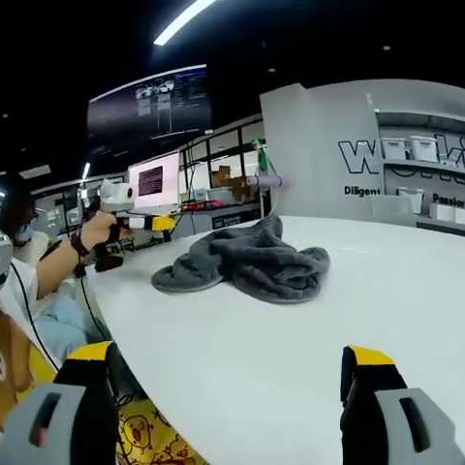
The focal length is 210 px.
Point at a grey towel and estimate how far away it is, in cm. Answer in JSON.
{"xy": [250, 257], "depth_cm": 36.9}
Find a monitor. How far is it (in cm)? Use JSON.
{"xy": [166, 104], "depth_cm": 65.6}
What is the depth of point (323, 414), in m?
0.12
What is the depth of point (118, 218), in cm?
41.2
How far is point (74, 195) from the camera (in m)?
2.56
